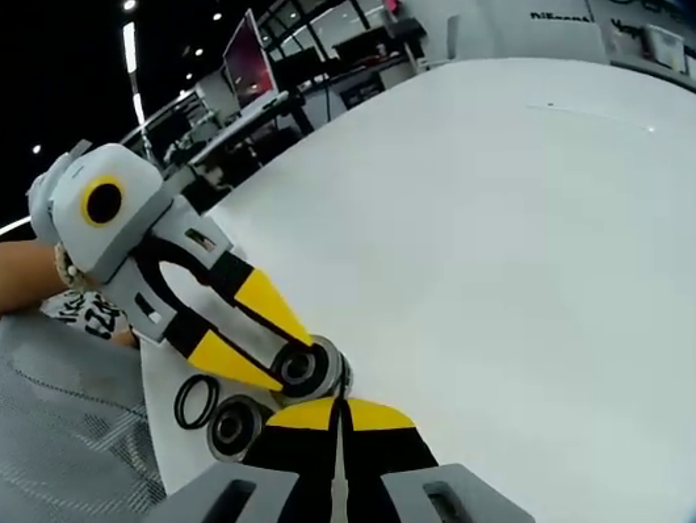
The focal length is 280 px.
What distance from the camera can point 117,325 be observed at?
54.1 cm

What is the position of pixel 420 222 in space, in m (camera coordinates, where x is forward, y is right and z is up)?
(0.204, 0.055, 0.029)

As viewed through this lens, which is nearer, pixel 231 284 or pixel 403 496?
pixel 403 496

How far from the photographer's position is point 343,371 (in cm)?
12.9

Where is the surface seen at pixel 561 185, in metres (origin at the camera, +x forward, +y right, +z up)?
(0.165, 0.168, 0.059)

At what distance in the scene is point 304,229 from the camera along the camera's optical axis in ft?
0.889

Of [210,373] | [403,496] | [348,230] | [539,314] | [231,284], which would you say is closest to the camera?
[403,496]

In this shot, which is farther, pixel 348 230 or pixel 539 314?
pixel 348 230

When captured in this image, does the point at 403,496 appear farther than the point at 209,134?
No

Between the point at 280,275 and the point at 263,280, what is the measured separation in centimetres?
8.4

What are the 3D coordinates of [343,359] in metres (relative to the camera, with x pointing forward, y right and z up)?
(0.135, -0.002, -0.050)

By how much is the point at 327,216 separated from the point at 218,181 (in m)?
3.824

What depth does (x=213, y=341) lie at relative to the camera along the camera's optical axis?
13.0cm

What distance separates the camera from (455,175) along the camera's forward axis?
0.759 feet

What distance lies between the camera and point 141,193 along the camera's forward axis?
11.2 cm

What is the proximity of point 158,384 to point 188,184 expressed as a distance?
12.392 feet

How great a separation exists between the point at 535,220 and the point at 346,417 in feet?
0.548

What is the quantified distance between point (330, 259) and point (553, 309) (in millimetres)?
162

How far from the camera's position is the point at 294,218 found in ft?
0.973

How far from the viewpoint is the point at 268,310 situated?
0.140 metres

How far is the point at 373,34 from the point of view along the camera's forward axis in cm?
226.7

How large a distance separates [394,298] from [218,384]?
0.136 m

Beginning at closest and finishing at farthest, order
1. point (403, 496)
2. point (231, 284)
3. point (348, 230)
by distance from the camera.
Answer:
point (403, 496)
point (231, 284)
point (348, 230)
